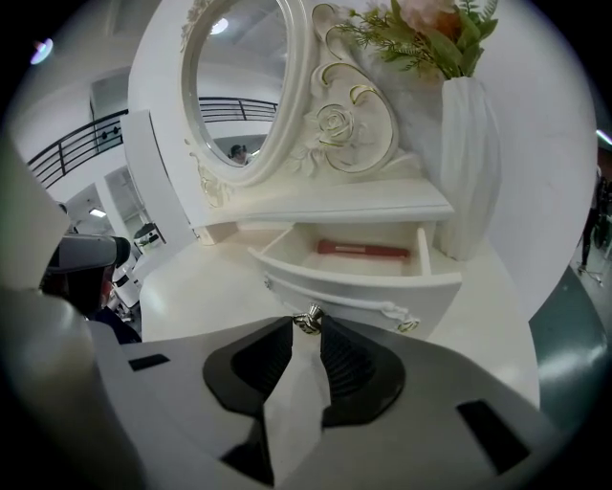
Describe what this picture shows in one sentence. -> A gripper reaches toward an open drawer of an ornate white dressing table that has an oval mirror and a vase of flowers on it.
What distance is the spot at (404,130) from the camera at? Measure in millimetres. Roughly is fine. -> It's 160 mm away.
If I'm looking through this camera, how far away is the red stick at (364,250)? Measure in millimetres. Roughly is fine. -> I'd estimate 169 mm.
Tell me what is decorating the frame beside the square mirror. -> A carved rose; the mirror is oval.
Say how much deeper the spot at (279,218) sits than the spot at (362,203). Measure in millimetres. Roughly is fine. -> The spot at (279,218) is farther by 51 mm.
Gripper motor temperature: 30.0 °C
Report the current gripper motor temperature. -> The gripper motor temperature is 30.0 °C.
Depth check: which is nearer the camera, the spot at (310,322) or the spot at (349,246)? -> The spot at (310,322) is nearer.
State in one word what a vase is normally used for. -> Flowers
